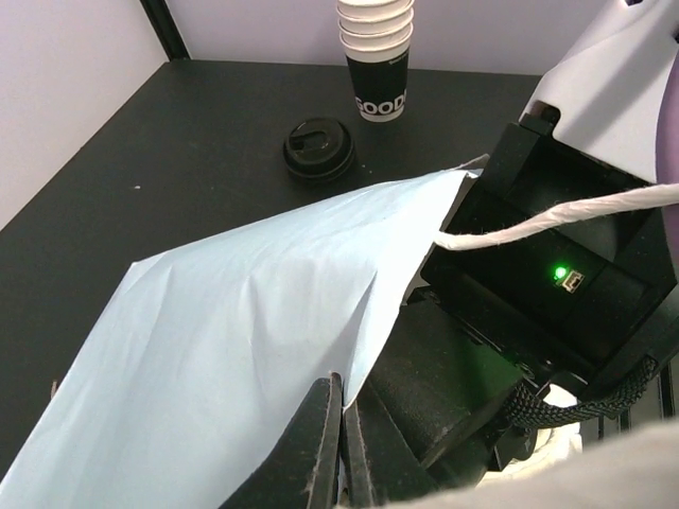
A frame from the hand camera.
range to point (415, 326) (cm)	12
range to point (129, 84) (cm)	73
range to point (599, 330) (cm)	13
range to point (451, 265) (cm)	17
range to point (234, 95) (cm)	66
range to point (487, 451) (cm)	13
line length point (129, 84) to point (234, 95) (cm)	22
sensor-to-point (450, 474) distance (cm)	11
